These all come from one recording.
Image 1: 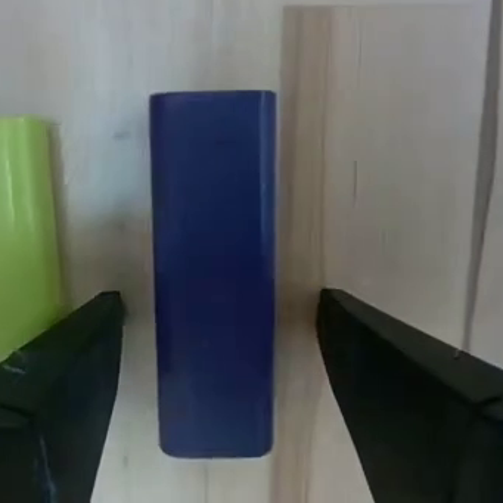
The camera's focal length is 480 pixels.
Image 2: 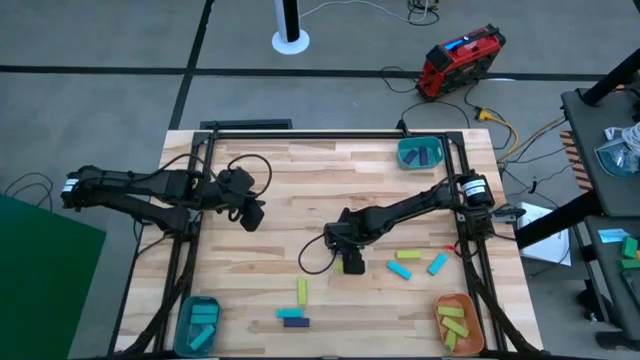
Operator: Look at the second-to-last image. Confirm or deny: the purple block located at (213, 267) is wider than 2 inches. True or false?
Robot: false
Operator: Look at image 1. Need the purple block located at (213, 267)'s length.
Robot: approximately 2.9 inches
